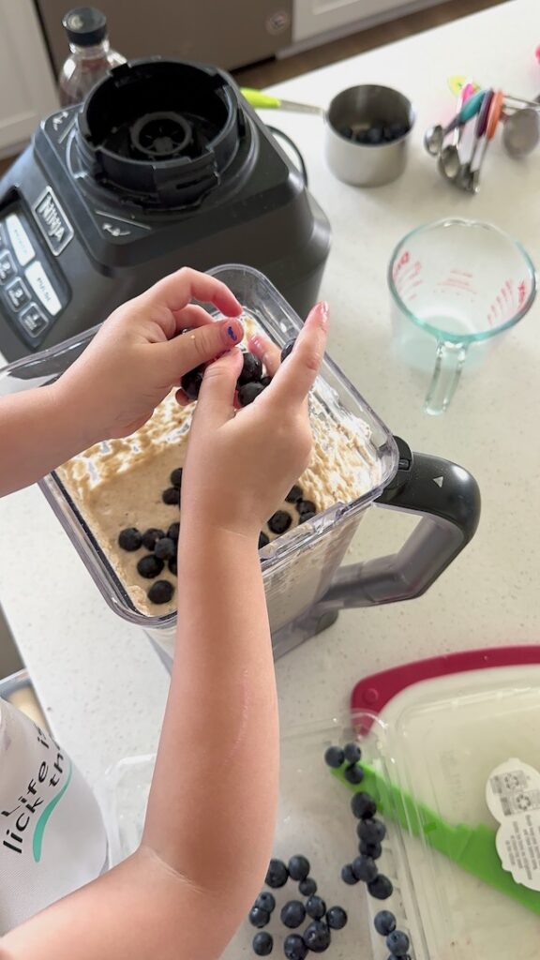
width of the glass measuring cup? Roughly is fine.

82 millimetres

Work out how far the glass measuring cup is from the camera's viewpoint. Roughly is fine.

676 millimetres

